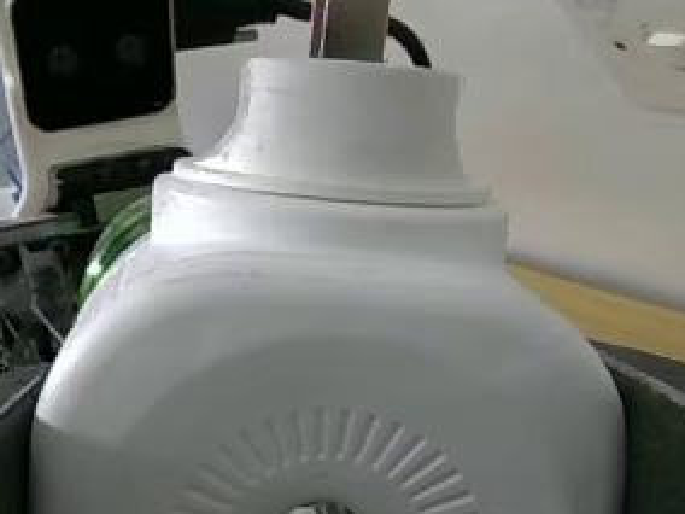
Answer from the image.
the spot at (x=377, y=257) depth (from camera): 0.088 metres
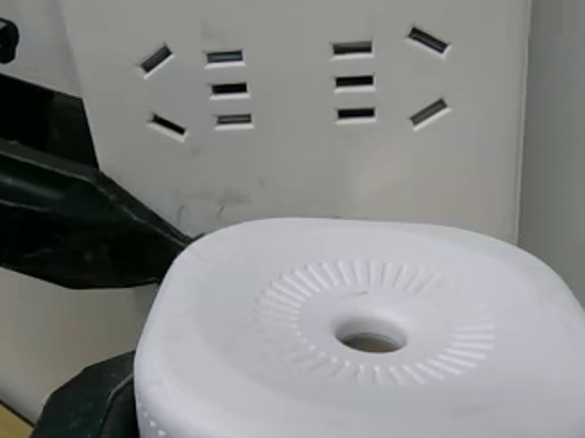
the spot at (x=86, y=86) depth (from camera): 0.134 metres
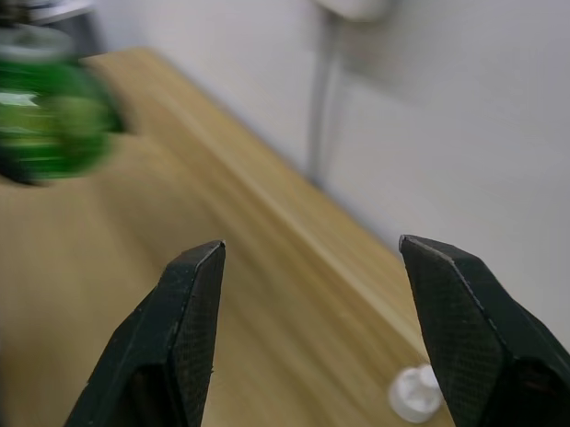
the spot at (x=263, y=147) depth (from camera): 0.414 metres
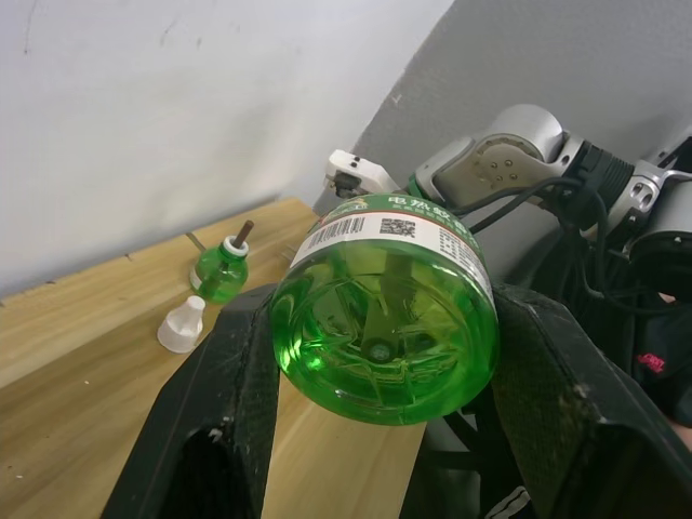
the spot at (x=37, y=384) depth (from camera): 0.242 metres
